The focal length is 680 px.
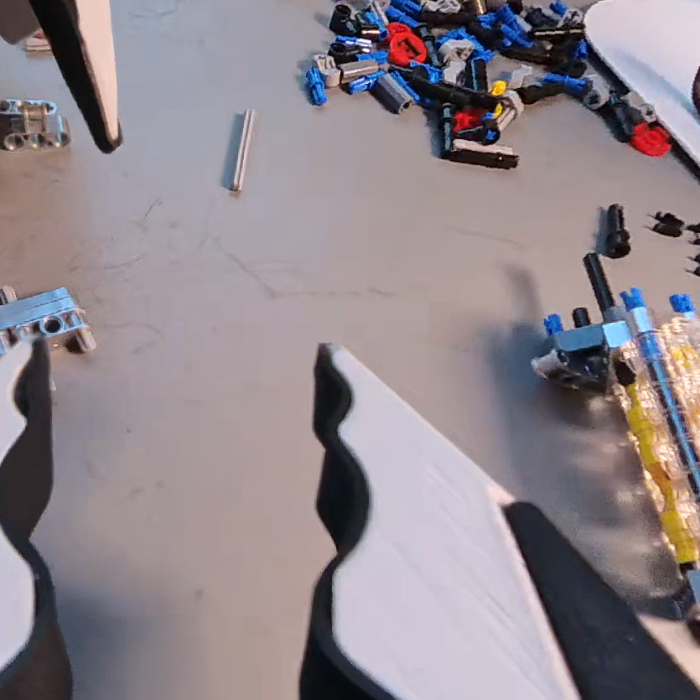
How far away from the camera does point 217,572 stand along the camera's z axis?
172 mm

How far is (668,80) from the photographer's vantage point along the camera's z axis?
34.8 cm

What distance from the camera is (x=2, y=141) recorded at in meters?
0.227

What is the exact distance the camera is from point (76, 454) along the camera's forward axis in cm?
17.6

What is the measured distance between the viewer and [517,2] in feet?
1.136

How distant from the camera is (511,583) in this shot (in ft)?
0.277
